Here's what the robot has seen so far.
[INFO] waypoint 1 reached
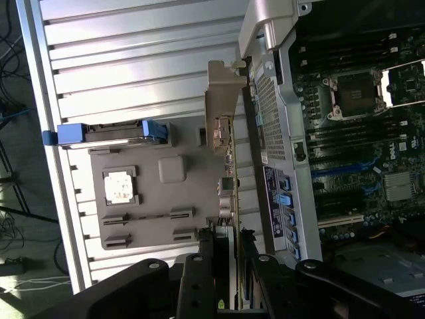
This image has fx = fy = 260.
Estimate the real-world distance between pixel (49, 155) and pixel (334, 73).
48.3 cm.
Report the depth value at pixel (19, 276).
130.9 cm.
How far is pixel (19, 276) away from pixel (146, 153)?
136.5 cm.
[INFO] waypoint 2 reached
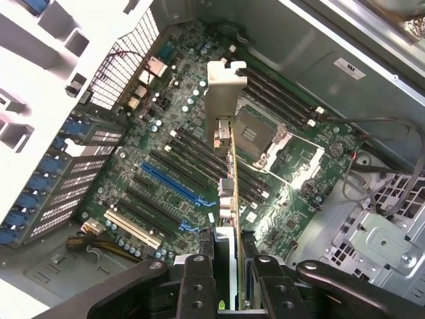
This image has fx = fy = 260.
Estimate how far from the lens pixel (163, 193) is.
36.5 cm.
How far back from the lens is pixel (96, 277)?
29.5 cm.
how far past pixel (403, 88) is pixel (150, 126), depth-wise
13.9 cm.
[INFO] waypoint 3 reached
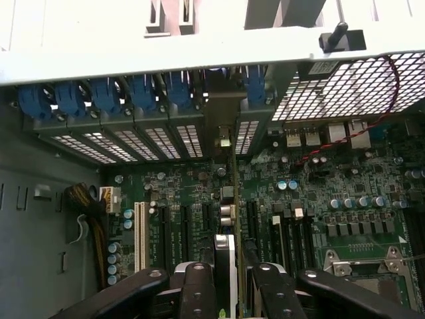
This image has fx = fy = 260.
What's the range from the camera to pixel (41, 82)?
11.4 cm.
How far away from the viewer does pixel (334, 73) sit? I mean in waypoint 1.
41.3 cm.
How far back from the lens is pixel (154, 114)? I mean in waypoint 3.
15.1 cm.
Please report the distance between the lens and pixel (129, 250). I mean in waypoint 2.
36.1 cm.
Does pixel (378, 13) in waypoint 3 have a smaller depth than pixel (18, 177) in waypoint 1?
Yes.
